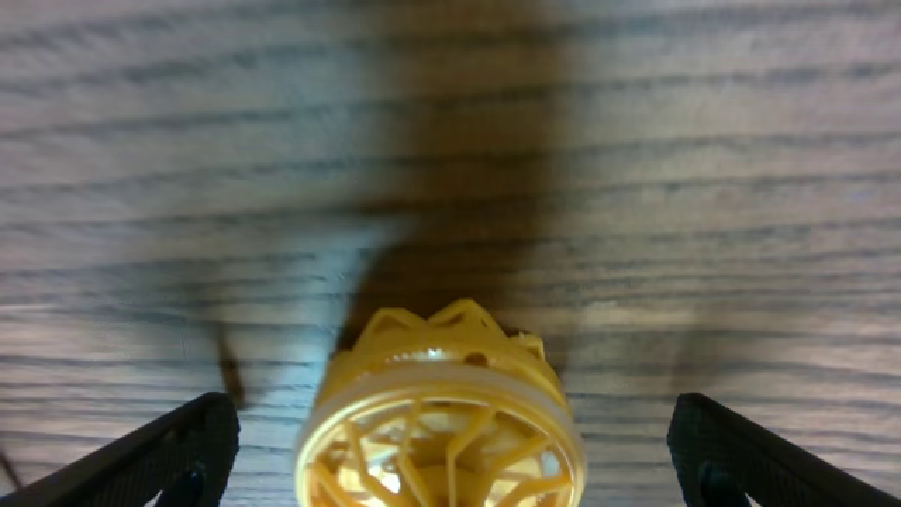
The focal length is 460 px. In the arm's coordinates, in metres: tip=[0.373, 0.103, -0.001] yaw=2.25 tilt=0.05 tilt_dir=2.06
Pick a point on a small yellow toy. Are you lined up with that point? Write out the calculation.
Small yellow toy: pixel (439, 430)
Spot straight below the gripper: (444, 395)
Offset right in the image ≈ -0.002 m
Offset up in the image ≈ 0.015 m (measured in the arm's xy plane; from this camera angle, the point appears below the landing spot)
Image right, in the arm's axes = (cos(yaw), sin(yaw)) = (cos(2.25), sin(2.25)) = (-0.628, 0.778)
Image up, in the arm's axes = (-sin(yaw), cos(yaw)) = (-0.778, -0.628)
Move = offset right × image right + offset up × image up = -0.002 × (-0.628, 0.778) + 0.015 × (-0.778, -0.628) = (-0.010, -0.011) m
New position = tip + move = (0.373, 0.103) + (-0.010, -0.011) = (0.363, 0.092) m
Distance to move = √((-0.010)² + (-0.011)²) = 0.015 m
Lined up (within 0.02 m)? 0.015 < 0.02, so yes
